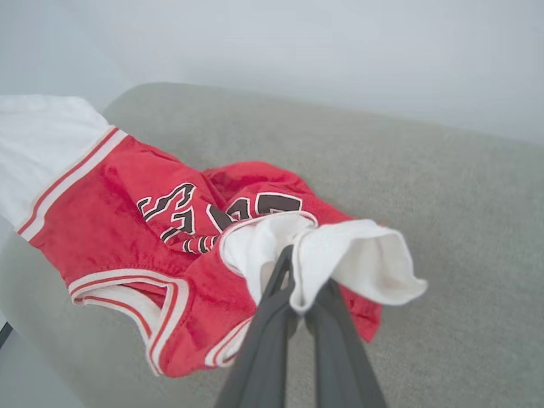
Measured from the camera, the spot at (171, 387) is 30.9cm away.
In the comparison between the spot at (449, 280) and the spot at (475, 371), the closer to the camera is the spot at (475, 371).
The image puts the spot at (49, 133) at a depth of 28.9cm.
